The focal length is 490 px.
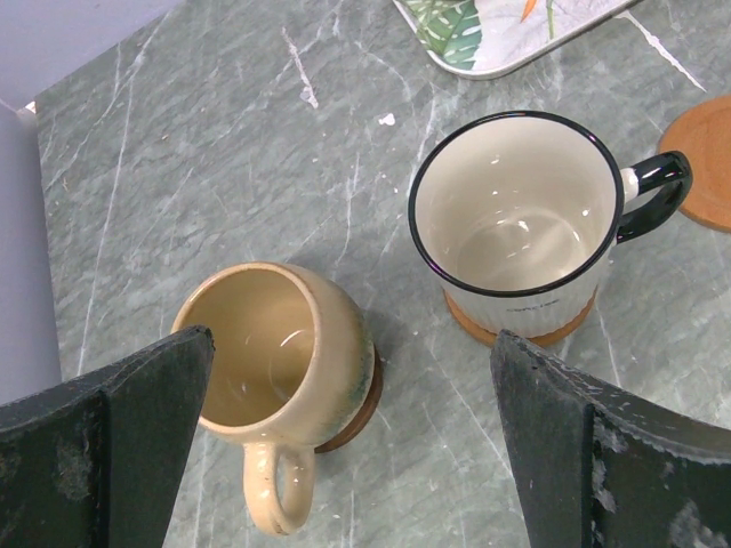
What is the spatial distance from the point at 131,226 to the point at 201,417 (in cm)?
25.2

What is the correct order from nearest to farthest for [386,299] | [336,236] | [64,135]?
[386,299], [336,236], [64,135]

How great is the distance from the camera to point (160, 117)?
45.8cm

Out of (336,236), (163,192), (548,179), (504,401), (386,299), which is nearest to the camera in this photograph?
(504,401)

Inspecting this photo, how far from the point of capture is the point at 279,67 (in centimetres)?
43.0

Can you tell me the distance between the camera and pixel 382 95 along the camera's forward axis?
385 mm

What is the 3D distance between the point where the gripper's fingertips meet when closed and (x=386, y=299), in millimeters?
178

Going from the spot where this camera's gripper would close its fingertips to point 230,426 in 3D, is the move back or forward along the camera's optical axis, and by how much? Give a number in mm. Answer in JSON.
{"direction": "forward", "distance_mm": 90}

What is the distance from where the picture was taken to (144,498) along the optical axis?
0.345 ft

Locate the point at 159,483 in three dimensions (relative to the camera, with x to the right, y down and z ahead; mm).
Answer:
(-47, 48, 113)

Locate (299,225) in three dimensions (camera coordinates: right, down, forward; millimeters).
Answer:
(-49, -36, 368)

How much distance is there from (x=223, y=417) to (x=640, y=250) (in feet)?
0.818

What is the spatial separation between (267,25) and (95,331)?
1.014ft

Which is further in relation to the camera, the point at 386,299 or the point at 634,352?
the point at 386,299

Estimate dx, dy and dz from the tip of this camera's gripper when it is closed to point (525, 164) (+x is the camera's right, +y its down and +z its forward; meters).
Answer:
(0.084, -0.072, 0.091)

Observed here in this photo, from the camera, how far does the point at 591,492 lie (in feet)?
0.268

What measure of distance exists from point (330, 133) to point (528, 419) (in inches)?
12.47

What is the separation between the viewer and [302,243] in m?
0.362

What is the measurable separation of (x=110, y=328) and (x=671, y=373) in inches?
15.41

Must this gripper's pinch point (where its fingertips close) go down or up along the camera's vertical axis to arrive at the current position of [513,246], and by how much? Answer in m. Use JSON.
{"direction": "up", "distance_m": 0.035}

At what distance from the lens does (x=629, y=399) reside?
91 millimetres

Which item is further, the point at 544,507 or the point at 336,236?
the point at 336,236

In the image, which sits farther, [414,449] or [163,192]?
[163,192]

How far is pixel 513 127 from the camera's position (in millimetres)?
226

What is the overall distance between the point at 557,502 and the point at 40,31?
0.617 meters

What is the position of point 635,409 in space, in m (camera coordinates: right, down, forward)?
(0.047, 0.024, 0.084)

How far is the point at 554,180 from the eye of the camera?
23.9 cm
